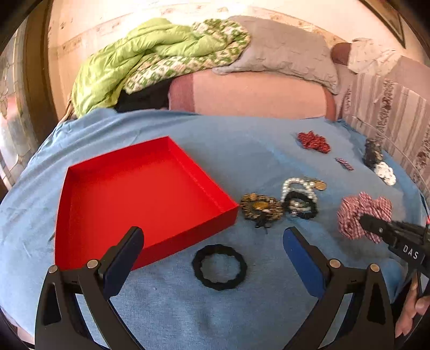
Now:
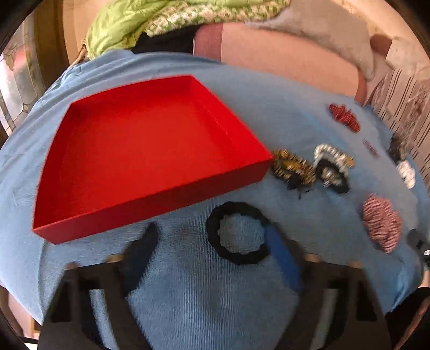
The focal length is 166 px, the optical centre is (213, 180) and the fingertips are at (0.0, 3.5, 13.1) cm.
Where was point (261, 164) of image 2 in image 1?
[232, 211]
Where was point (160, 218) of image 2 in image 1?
[156, 263]
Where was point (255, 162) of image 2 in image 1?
[226, 211]
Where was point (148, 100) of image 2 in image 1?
[134, 162]
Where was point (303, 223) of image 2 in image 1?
[273, 252]
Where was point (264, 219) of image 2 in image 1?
[237, 254]
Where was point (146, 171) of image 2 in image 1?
[141, 227]
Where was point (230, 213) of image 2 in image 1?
[209, 253]
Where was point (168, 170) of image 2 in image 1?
[158, 225]
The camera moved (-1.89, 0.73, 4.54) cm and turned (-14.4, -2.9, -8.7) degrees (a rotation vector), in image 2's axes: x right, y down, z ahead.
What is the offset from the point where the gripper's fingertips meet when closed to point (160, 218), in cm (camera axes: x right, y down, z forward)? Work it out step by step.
In image 1: (156, 263)
Lens distortion: too large to triangulate
Estimated depth ≈ 13.7 cm
Right of the camera ≈ -4.6 cm
Down from the camera ≈ 3.3 cm
Offset = (right, down, depth) − fingertips = (-4.6, 3.3, 13.7) − (0.0, 3.5, 13.1) = (-4.6, -0.2, 0.6) cm
Between the fingers? maybe
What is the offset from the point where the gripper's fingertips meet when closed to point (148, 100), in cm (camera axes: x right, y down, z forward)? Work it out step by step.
In image 1: (134, 162)
Lens distortion: too large to triangulate
Estimated depth ≈ 24.9 cm
Right of the camera ≈ -11.5 cm
Down from the camera ≈ -13.8 cm
Offset = (right, down, depth) − fingertips = (-11.5, -13.8, 24.9) − (0.0, 3.5, 13.1) = (-11.5, -17.3, 11.8) cm
Between the fingers? no
